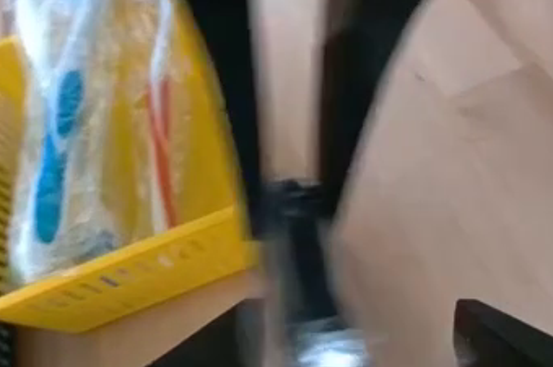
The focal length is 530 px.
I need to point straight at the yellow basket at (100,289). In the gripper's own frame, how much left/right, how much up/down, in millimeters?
To line the gripper up with the yellow basket at (100,289) in its own frame, it should move 89 mm to the left and 28 mm down.
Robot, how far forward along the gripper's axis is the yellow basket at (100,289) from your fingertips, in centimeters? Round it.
The yellow basket at (100,289) is 8 cm ahead.
